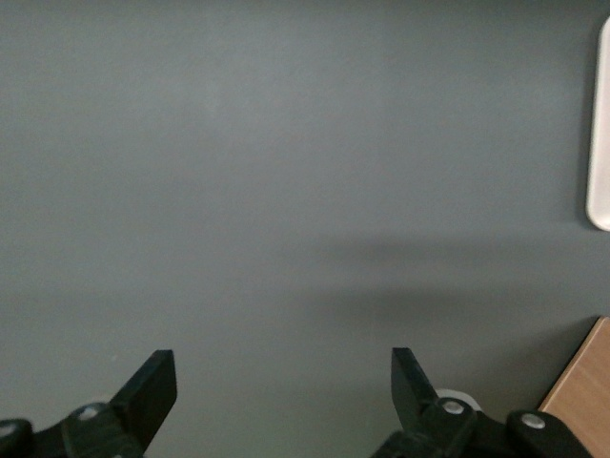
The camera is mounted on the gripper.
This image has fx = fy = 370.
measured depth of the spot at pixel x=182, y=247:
19.9 in
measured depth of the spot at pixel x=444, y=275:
19.6 in
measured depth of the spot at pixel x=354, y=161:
18.6 in
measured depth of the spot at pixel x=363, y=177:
18.7 in
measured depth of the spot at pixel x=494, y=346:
20.3 in
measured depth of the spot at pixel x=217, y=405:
21.8 in
